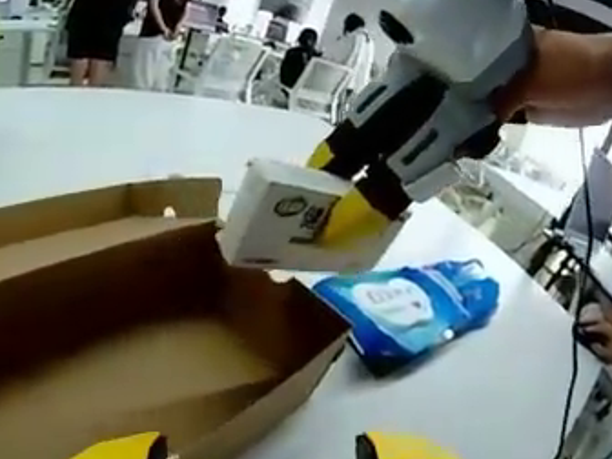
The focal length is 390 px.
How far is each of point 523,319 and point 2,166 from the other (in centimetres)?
87.1

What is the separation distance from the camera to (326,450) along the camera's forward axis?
0.26 m

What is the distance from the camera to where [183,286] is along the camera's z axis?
331 millimetres

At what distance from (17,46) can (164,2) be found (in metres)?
1.19

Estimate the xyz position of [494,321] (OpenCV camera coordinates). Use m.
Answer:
(0.295, 0.134, 0.533)

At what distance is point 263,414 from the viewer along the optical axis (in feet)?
0.72

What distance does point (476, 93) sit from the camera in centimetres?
17.6

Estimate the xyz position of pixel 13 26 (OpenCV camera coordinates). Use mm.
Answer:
(-2170, -1673, 2026)

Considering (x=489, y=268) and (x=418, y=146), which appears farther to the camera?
(x=489, y=268)

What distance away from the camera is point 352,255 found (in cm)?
25.7

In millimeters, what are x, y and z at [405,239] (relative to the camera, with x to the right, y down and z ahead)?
(176, 15, 667)

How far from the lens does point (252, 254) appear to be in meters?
0.23

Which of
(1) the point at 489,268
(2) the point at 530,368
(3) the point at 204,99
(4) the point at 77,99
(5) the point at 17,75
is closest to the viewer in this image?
(2) the point at 530,368

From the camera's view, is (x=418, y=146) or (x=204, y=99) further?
(x=204, y=99)

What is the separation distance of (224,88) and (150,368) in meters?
2.64

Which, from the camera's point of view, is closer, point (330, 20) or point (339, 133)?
point (339, 133)

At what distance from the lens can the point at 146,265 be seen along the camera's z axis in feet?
0.93

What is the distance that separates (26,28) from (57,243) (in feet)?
10.06

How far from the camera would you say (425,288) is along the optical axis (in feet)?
1.51

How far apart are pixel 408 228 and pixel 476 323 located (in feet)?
0.87

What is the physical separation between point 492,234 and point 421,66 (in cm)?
252.9

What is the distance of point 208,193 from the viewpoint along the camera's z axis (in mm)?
341

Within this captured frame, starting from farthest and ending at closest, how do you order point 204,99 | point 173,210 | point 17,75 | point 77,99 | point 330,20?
point 330,20, point 17,75, point 204,99, point 77,99, point 173,210
